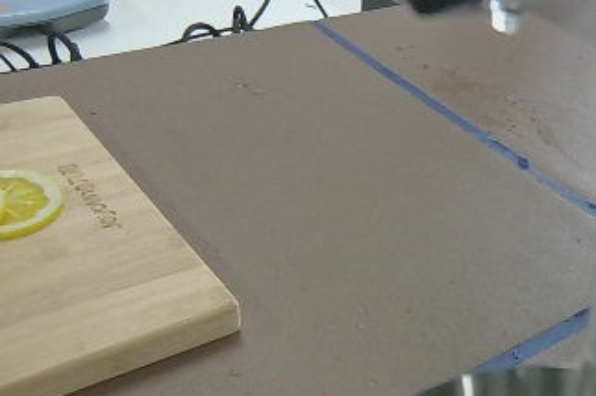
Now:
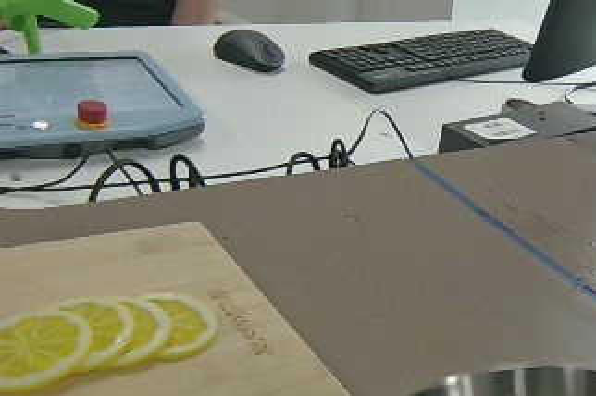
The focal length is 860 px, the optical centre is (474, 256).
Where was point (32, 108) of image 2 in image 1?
out of view
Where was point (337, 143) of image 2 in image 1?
[238, 10]
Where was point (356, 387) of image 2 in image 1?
[221, 257]
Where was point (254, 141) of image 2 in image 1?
[164, 20]
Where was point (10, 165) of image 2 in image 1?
out of view
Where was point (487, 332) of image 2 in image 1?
[376, 192]
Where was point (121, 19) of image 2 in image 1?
out of view
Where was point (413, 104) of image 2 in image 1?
out of view
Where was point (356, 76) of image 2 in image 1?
out of view
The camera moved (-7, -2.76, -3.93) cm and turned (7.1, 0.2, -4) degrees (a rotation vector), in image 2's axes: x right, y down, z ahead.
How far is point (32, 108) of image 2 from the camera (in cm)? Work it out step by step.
Match in image 1: out of view, so can't triangulate
Estimated depth: about 89.7 cm
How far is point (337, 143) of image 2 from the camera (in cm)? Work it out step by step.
Match in image 1: (238, 10)
Lens distortion: small
Without the rotation = (238, 10) rotated by (-7.1, -0.2, 4) degrees = (255, 106)
Disparity in x = 255 - 337 = -82 px
Pixels from centre = 255 - 474 = -219 px
Depth = (focal length * move right - pixels from centre * move ahead) / disparity = (860 * (-7) - (-219) * (-3.93)) / (-82) = (-6020 - 860.67) / (-82) = -6880.67 / (-82) = 83.9 cm
